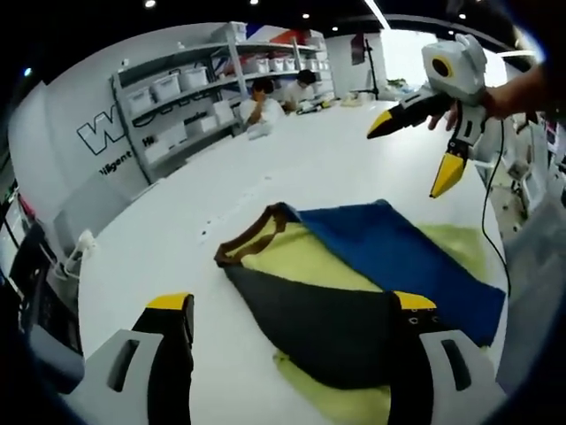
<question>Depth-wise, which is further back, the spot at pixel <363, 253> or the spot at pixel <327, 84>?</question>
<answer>The spot at pixel <327, 84></answer>
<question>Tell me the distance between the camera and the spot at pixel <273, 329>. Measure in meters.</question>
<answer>Approximately 0.176 metres</answer>
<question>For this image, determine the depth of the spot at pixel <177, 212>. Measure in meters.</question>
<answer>Approximately 0.469 metres</answer>
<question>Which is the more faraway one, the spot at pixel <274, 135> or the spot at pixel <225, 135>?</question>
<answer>The spot at pixel <225, 135></answer>
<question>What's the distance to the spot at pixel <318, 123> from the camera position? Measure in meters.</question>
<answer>Approximately 0.902 metres</answer>
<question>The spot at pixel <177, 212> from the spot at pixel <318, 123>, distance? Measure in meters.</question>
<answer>Approximately 0.796 metres</answer>
